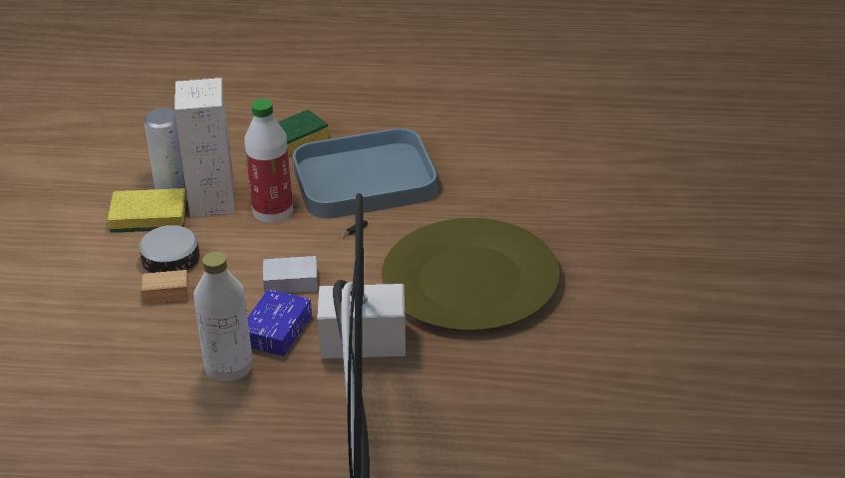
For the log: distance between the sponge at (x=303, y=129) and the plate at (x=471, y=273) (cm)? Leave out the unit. 43
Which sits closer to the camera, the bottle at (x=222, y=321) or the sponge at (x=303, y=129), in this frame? bottle
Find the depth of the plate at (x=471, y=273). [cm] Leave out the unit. 225
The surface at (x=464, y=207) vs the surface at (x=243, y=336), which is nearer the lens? surface at (x=243, y=336)
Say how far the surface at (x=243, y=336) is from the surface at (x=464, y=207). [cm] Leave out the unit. 47
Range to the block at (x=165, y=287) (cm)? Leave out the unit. 221
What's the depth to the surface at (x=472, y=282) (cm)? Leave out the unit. 224
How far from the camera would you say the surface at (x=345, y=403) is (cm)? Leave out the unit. 205
